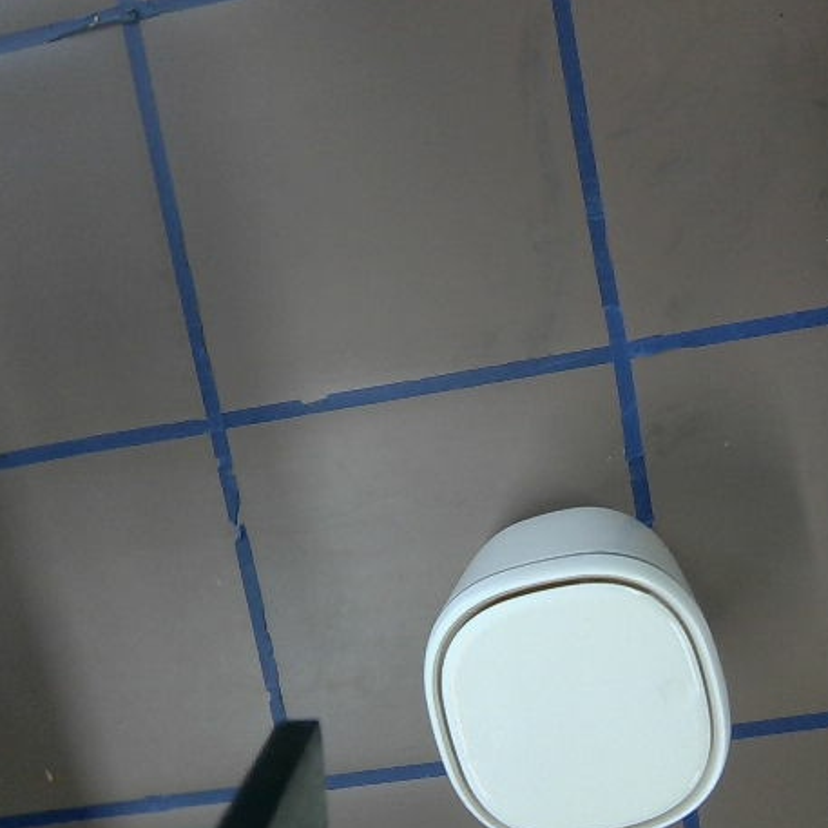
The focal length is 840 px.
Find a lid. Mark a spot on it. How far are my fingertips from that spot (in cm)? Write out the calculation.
Where the fingertips would meet: at (574, 739), depth ≈ 16.0 cm
Lid: at (577, 723), depth ≈ 36.4 cm
Forward = object depth − fingertip depth = 36.4 − 16.0 = 20.4 cm
Right of the fingertips ≈ 1.5 cm
Down from the fingertips ≈ 7.0 cm
Distance = √(forward² + right² + down²) = √(20.4² + 1.5² + 7.0²) = 21.6 cm
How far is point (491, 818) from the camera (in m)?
0.374
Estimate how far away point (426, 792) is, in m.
0.524
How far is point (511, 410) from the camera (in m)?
0.485
